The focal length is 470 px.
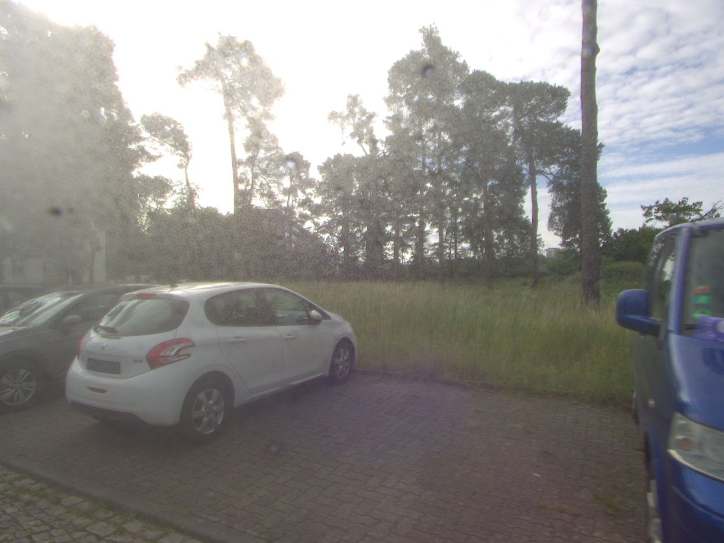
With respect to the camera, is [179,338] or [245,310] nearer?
[179,338]

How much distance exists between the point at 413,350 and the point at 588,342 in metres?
2.87

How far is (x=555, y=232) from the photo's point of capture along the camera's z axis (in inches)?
1757

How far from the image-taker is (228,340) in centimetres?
468

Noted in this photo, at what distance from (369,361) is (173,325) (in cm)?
376

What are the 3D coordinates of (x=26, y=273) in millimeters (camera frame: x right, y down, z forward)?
(-46042, 260, 62660)

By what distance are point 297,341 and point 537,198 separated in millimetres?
42846

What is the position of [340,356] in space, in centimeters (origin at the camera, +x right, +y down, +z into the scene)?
(-30, 116, 664)

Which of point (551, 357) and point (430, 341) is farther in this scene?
point (430, 341)

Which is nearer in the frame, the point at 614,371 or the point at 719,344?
the point at 719,344

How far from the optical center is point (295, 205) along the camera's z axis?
6243 centimetres

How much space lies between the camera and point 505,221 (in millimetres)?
54972

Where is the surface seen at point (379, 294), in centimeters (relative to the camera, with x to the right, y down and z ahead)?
(45, 60, 1253)

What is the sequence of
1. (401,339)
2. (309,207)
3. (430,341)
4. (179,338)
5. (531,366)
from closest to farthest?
(179,338), (531,366), (430,341), (401,339), (309,207)

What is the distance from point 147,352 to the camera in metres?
4.18

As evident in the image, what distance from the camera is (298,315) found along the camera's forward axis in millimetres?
5897

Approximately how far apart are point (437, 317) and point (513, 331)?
244 cm

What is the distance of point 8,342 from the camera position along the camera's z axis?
5.46 metres

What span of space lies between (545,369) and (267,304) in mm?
3924

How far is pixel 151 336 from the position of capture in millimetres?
4261

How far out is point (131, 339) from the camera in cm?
431

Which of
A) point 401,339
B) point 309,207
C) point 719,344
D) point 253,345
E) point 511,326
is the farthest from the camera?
point 309,207

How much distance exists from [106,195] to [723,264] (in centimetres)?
3529
